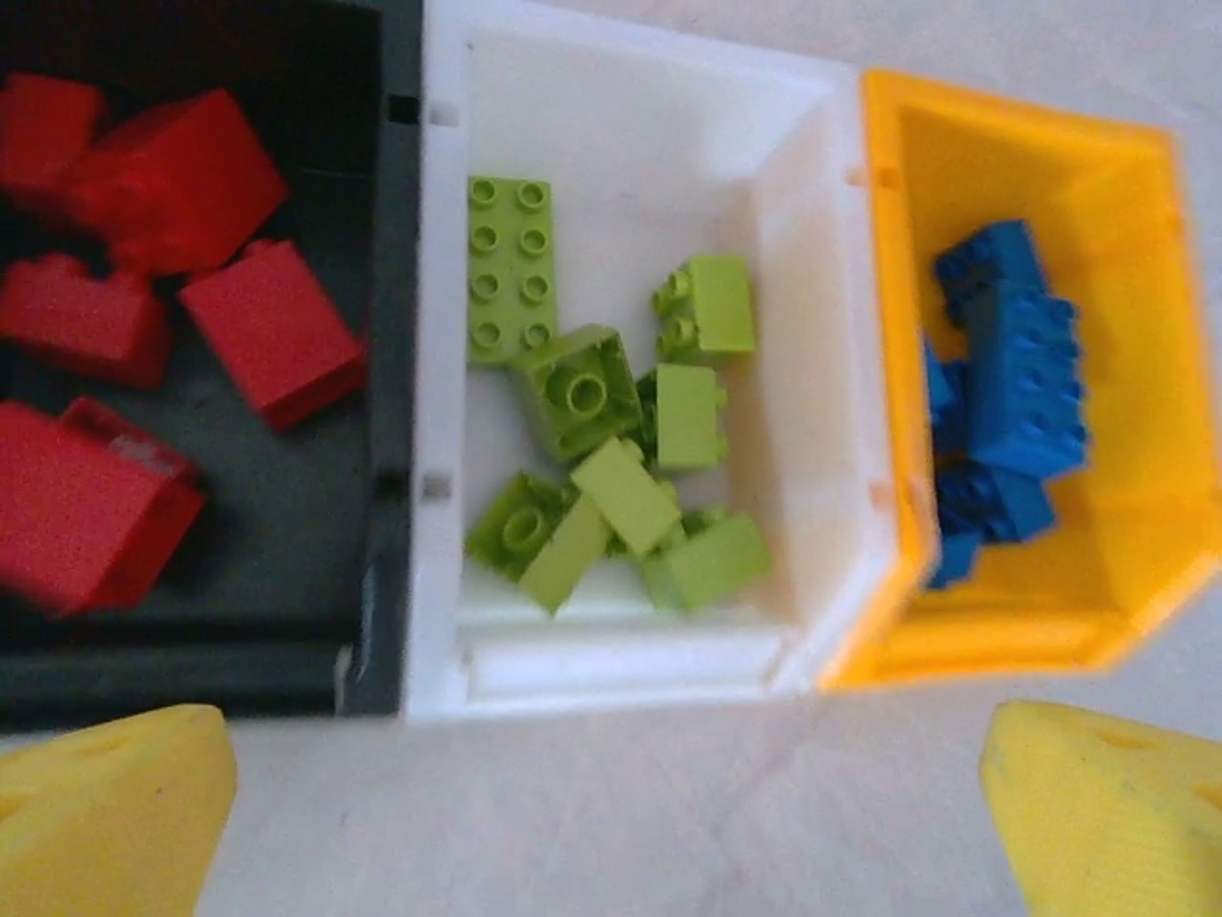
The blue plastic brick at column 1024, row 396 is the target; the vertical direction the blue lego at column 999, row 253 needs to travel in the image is down.
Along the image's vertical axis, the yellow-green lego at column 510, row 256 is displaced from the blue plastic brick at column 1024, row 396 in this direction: up.
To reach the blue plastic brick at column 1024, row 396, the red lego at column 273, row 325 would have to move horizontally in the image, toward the right.
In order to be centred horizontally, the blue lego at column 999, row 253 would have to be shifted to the left.
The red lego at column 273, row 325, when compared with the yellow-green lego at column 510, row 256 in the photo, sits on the left.
